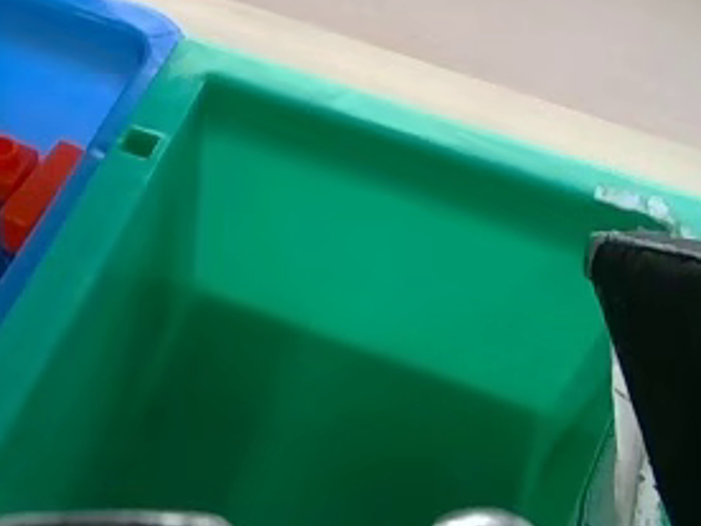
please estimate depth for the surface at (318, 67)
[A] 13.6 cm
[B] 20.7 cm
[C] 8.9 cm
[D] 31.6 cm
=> D
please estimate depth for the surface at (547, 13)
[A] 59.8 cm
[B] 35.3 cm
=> B
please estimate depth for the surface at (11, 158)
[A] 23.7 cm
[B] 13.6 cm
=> A
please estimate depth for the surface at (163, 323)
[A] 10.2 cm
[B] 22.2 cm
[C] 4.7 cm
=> B
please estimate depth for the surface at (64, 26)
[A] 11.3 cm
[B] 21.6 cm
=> B
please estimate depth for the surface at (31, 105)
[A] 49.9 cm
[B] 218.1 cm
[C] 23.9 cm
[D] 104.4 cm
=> C
